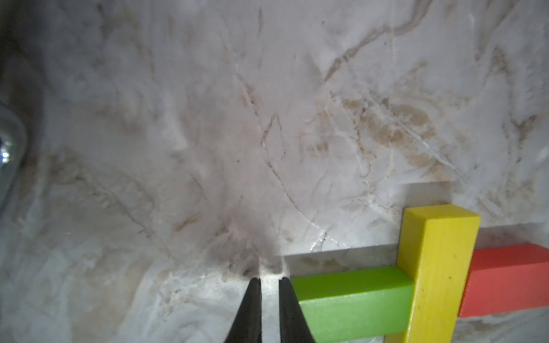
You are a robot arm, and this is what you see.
Query: What translation, sideways and vertical only, points the jaws at the green block at 355,305 in meters? Use signs: + is right and down.
Result: 0.041, 0.006
Query: How far in front of the tool tip does the yellow block at 439,232 sit along the approach axis, ignoring sideways offset in meters?
Result: 0.007
Query: Sideways and up-down adjustment to point the claw at the yellow block at 439,232 in meters? Use signs: + is right and down.
Result: 0.078, -0.026
